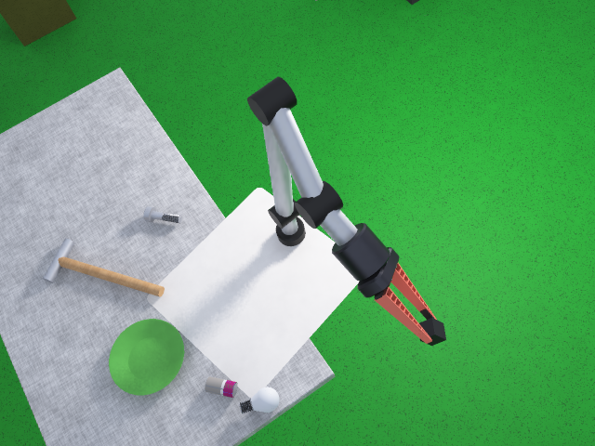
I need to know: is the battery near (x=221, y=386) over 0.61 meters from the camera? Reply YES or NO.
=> YES
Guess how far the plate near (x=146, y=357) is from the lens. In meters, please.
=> 1.35
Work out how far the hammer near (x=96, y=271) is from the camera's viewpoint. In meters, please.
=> 1.45
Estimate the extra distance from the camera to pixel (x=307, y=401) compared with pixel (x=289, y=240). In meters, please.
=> 0.62
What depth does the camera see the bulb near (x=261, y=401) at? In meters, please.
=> 1.23
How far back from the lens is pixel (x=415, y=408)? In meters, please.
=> 1.98
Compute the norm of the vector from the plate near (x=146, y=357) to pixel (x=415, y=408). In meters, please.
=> 1.00
